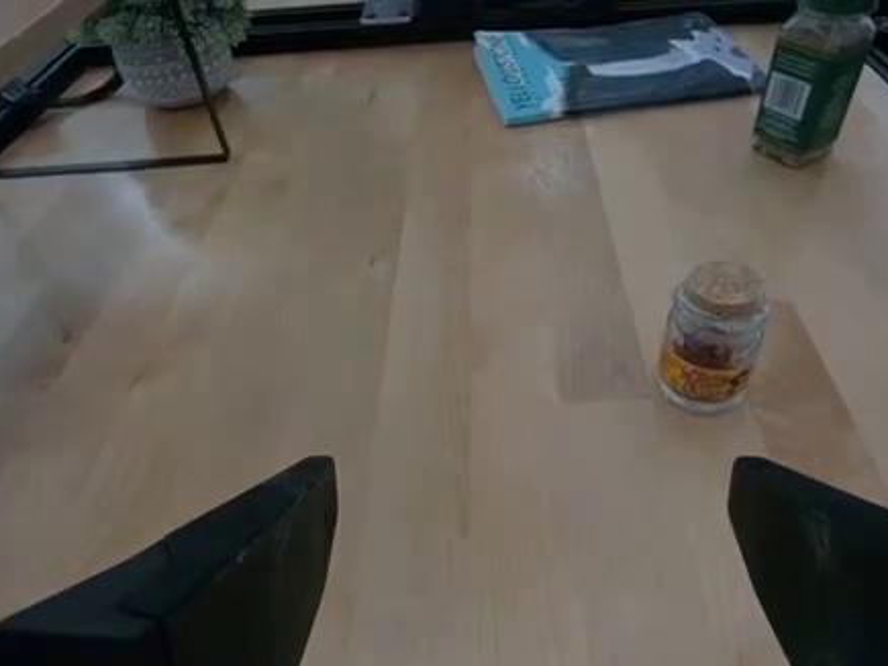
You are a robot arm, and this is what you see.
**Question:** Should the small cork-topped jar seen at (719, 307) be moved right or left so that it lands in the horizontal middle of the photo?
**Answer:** left

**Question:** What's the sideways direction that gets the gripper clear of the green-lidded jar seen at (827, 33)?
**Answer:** left

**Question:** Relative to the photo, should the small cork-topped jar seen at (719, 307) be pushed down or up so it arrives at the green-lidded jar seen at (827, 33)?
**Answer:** up

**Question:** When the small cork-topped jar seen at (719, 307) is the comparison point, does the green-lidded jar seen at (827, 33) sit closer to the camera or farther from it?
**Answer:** farther

